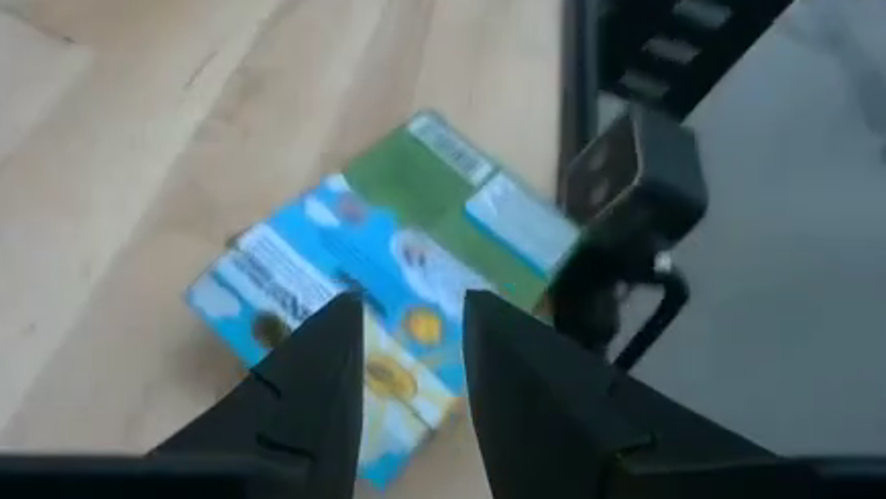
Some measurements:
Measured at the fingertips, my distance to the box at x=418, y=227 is 10 cm.
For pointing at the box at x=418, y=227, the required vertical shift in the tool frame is down.
